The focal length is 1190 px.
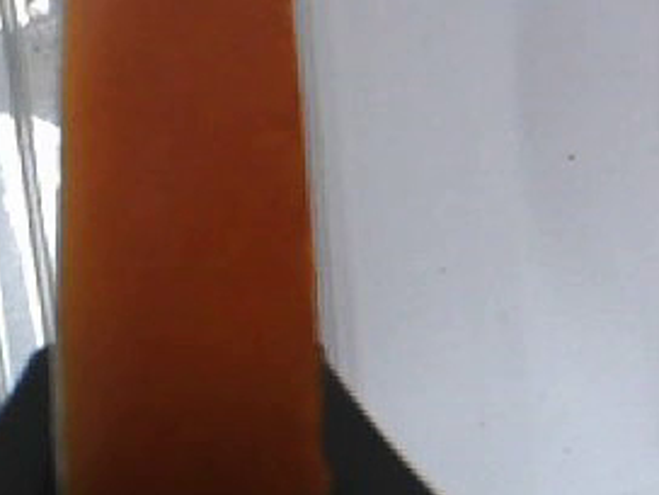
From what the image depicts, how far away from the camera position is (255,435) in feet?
0.264

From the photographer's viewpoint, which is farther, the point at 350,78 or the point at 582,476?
the point at 582,476

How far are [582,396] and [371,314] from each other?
0.044 meters

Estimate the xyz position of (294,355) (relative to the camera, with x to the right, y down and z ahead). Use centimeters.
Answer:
(-0.2, 0.7, 8.1)

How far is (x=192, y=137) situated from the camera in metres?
0.080

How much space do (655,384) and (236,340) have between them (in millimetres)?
179

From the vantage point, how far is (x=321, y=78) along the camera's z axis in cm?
21.9

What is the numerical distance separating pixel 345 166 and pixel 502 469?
69 mm

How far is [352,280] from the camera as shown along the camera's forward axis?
9.12 inches

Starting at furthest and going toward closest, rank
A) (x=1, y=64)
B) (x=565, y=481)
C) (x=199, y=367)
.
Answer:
(x=565, y=481), (x=1, y=64), (x=199, y=367)

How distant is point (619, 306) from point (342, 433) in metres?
0.150

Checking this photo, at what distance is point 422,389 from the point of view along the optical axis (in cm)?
24.0

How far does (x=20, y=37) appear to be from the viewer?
210mm

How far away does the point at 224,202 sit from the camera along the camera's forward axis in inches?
3.15

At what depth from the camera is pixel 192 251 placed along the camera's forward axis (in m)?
0.079

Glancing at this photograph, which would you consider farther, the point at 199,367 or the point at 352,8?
the point at 352,8

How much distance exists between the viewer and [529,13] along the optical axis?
220mm

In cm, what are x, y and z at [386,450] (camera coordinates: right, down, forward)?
(0.4, 1.6, 9.8)

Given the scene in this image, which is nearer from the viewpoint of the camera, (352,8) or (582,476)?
(352,8)

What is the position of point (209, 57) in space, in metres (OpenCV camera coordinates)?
(-0.008, -0.013, 0.082)

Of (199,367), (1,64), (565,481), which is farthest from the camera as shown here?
(565,481)
